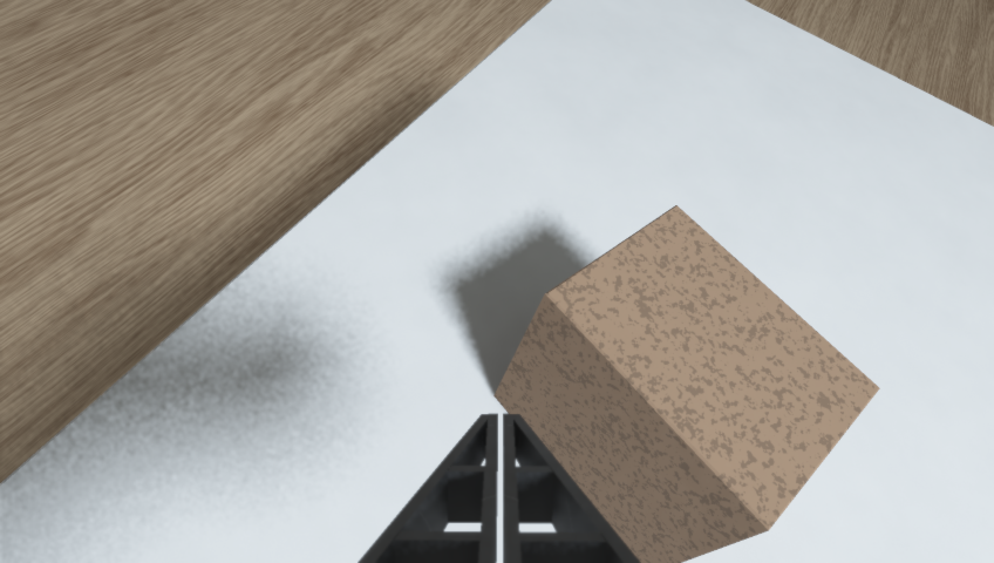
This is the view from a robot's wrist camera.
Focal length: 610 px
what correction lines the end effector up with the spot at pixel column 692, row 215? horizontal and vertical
You'd go 12.7 cm to the right and 3.2 cm up.
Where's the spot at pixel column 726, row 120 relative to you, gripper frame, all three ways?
Roughly 17.4 cm to the right, 10.1 cm up and 36.5 cm forward.
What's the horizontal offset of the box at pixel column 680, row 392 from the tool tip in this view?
About 6.3 cm to the right, I think.
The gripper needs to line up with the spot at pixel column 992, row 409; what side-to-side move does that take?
29.5 cm to the right, roughly.
